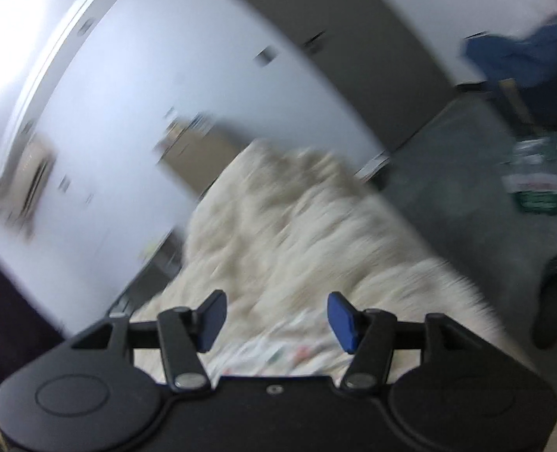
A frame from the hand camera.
[INFO] the surface at x=501, y=195 distance from viewpoint: 91.7 cm
[INFO] the grey floor at x=461, y=162 distance from viewpoint: 126.3 cm
[INFO] the white wall at x=173, y=92 depth estimate: 177.9 cm
[INFO] distance camera to the surface at x=361, y=285: 30.2 cm
[INFO] the surface at x=247, y=308 observed depth: 43.3 cm
[INFO] the surface at x=447, y=305 z distance from camera: 23.9 cm
